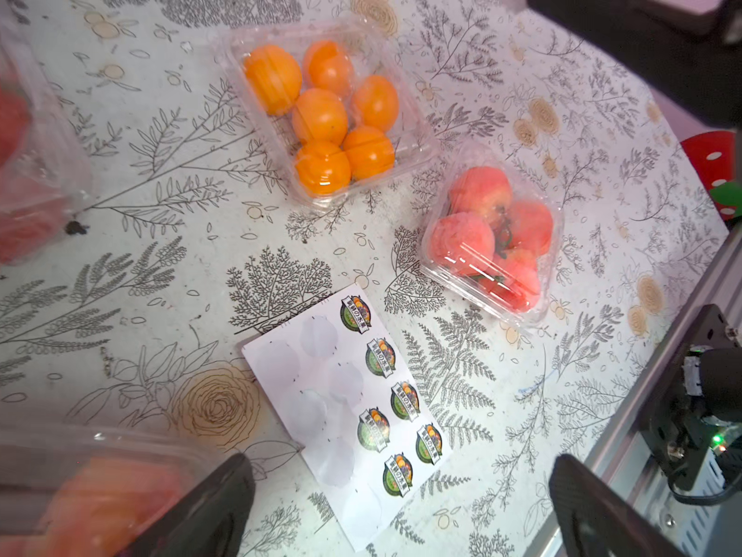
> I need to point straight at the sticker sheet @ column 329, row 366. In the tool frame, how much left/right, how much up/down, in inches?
Left 1.7 inches, down 1.1 inches
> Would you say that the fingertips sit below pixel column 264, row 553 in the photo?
No
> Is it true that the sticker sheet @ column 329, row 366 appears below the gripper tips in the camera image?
No
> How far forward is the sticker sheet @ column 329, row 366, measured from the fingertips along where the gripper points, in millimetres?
~75 millimetres
